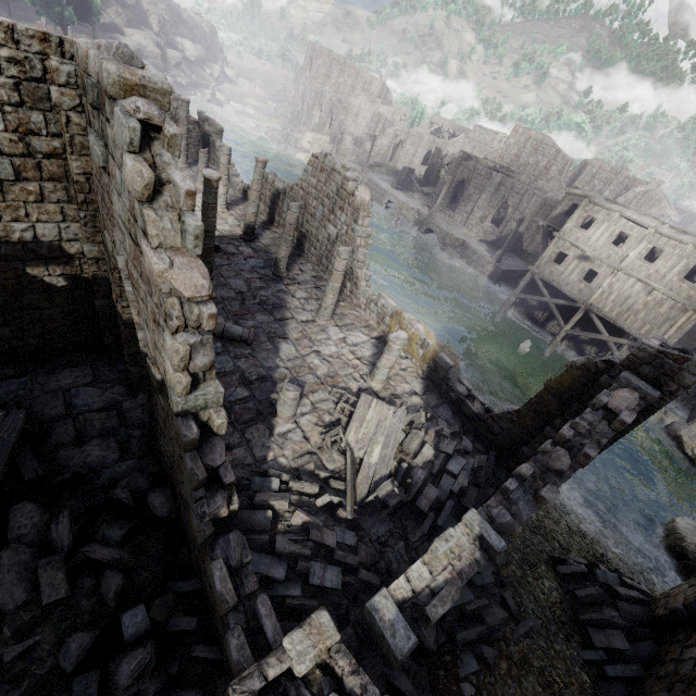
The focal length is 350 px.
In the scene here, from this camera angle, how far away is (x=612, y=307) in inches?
915

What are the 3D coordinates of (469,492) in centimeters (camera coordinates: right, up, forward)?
(333, -396, 956)

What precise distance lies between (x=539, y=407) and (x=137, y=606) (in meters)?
10.8

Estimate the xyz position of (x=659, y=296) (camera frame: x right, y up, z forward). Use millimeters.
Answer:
(19249, 3191, 21500)

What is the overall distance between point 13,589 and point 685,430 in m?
29.7

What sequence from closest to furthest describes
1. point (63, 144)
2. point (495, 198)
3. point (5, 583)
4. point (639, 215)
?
point (5, 583)
point (63, 144)
point (639, 215)
point (495, 198)

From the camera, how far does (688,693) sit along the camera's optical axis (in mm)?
6707

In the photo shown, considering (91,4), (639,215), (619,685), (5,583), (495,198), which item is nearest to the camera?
(5,583)

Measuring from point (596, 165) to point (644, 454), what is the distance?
54987 mm

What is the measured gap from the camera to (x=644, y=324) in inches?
876

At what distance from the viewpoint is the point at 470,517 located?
6.74 m

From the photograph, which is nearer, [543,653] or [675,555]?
[543,653]

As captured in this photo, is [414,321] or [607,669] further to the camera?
[414,321]

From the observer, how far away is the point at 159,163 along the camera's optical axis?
15.9ft

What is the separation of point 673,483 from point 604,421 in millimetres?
17212

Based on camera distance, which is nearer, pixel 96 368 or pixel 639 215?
pixel 96 368

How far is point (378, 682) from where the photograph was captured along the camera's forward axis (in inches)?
240

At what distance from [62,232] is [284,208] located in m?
13.2

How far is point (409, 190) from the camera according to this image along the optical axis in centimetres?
4969

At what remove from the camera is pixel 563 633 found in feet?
29.0

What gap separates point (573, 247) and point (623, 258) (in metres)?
3.11

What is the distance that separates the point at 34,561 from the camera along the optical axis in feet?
17.8

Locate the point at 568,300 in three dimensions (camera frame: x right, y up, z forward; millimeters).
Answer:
(17274, 3711, 27297)
